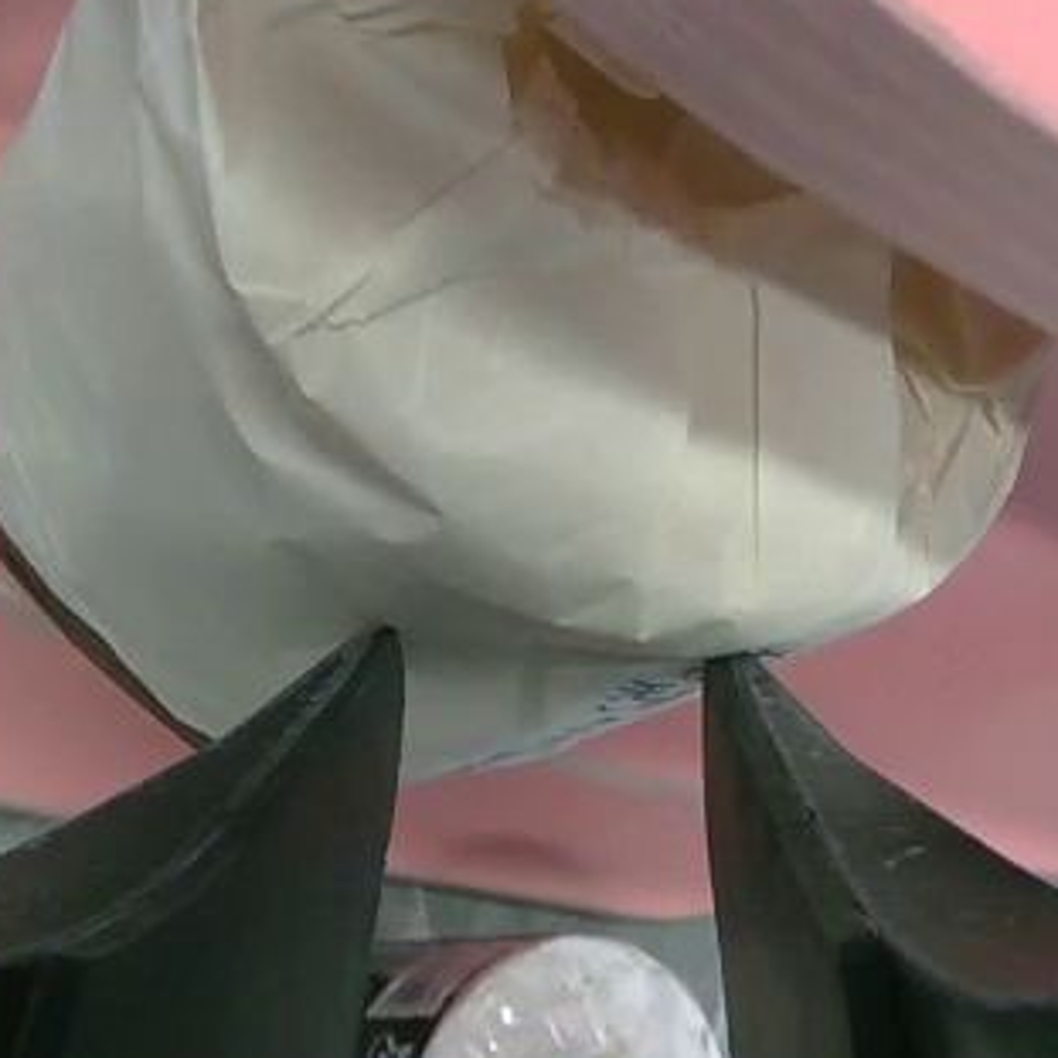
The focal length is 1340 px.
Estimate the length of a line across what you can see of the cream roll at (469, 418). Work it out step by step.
Actual span ≈ 9.8 cm
Endpoints: (45, 85), (768, 652)
Span in the image = √((768 - 45)² + (652 - 85)²) = 919 px
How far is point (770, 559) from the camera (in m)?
0.132
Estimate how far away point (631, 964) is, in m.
0.347
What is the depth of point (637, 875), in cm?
44.9
